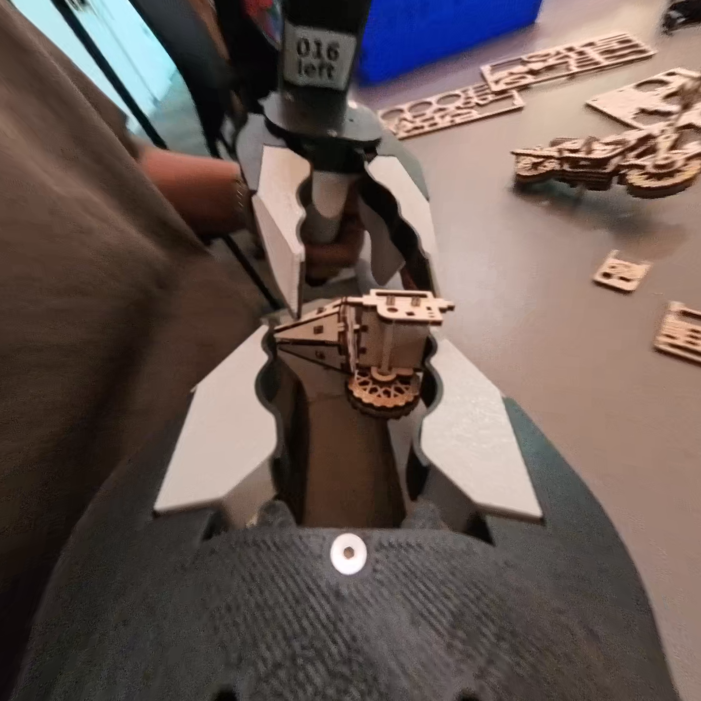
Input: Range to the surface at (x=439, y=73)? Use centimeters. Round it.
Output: I'd say 44 cm.
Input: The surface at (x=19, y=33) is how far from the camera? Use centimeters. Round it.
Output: Depth: 16 cm.
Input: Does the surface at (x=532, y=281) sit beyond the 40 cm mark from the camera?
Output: No.
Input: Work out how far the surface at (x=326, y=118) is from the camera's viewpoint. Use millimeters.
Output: It's roughly 176 mm from the lens.
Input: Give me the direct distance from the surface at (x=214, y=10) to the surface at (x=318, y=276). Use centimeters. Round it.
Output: Approximately 107 cm.
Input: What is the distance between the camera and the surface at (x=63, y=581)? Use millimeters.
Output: The surface at (x=63, y=581) sits about 50 mm away.
